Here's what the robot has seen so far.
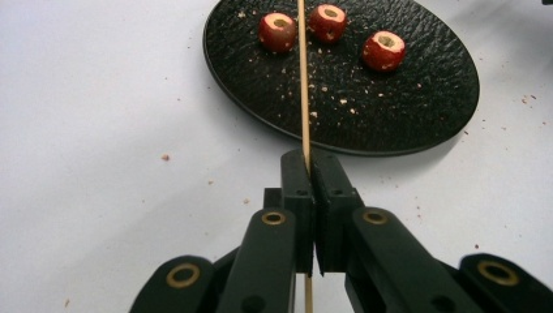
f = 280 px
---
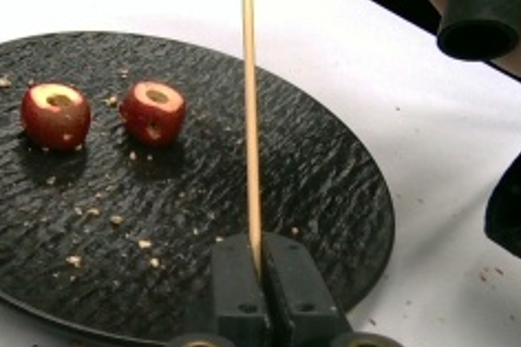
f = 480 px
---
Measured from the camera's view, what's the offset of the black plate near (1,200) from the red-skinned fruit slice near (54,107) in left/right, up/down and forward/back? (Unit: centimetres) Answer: Left 1.2 cm, then down 4.1 cm, then back 2.2 cm.
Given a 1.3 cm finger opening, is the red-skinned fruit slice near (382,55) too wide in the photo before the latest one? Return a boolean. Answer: True
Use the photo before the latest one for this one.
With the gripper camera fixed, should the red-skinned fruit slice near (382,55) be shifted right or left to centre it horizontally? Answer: Left.
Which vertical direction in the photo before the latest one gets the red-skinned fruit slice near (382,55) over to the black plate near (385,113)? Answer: Down.
